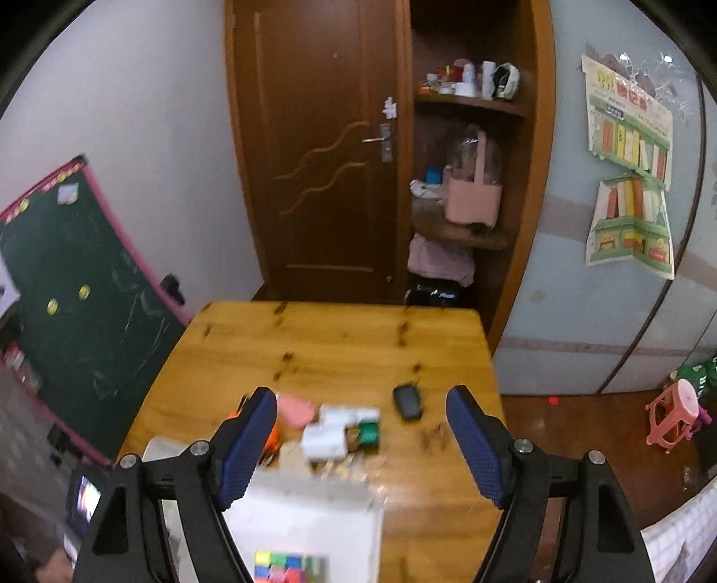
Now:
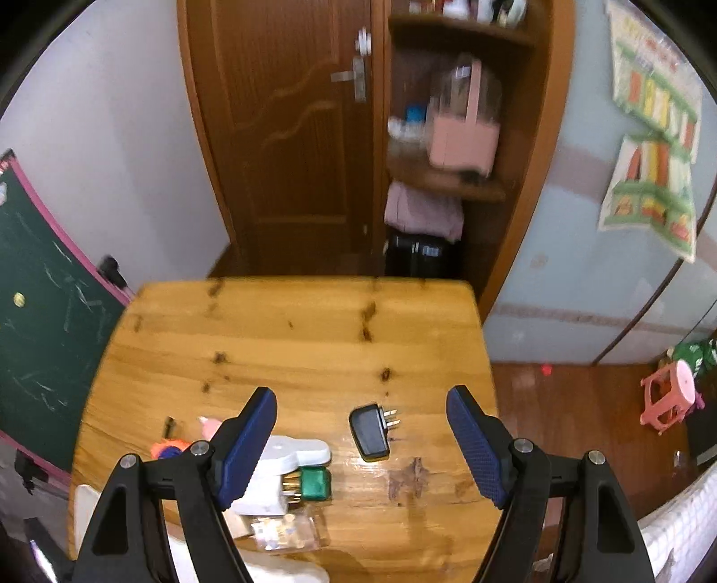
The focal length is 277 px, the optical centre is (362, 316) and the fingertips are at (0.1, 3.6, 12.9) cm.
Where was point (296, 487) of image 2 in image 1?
[356, 435]
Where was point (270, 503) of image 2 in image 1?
[336, 445]
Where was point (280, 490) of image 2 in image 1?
[344, 437]
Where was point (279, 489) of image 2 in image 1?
[343, 437]
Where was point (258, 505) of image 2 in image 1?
[326, 448]
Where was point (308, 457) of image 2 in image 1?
[365, 416]
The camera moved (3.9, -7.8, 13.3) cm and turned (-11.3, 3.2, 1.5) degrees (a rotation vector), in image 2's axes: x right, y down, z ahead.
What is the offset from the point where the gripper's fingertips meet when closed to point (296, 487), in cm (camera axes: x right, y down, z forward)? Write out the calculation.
Same point in image 1: (356, 435)
Lens distortion: too large to triangulate
Depth ~ 22.7 cm
Right of the camera ~ -6.5 cm
Down from the camera ~ 16.6 cm
From the fingertips = (right, down, depth) - fingertips = (-6.5, 16.6, 22.7) - (0.1, 3.6, 12.9) = (-6.6, 13.0, 9.8) cm
Is that point where the fingertips would close? no
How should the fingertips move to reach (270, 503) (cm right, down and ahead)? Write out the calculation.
Same point in image 1: (336, 445)
Lens distortion: too large to triangulate
Depth ~ 20.4 cm
Right of the camera ~ -8.6 cm
Down from the camera ~ 17.4 cm
From the fingertips = (right, down, depth) - fingertips = (-8.6, 17.4, 20.4) - (0.1, 3.6, 12.9) = (-8.7, 13.8, 7.5) cm
Is that point where the fingertips would close? no
